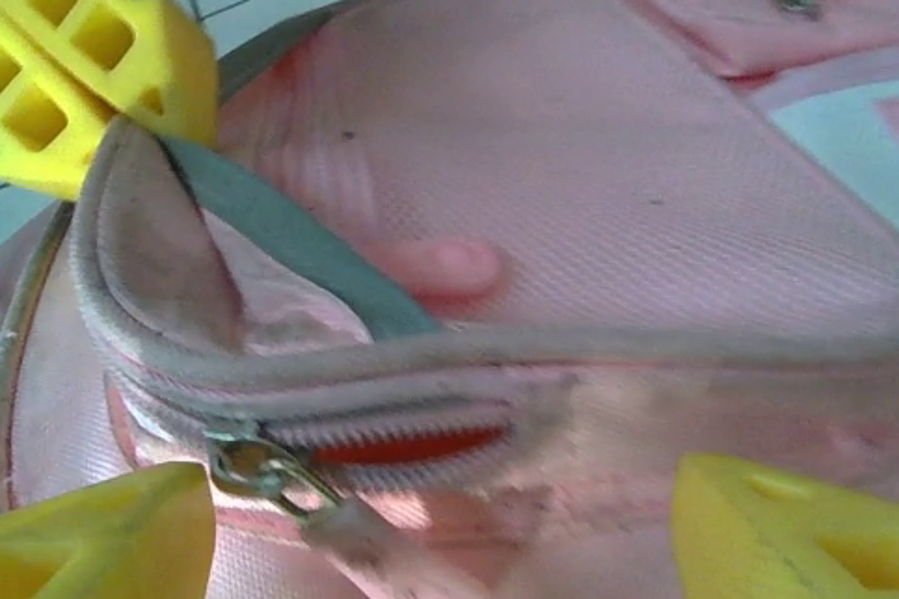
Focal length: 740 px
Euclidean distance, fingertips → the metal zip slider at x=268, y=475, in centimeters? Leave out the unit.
2.3
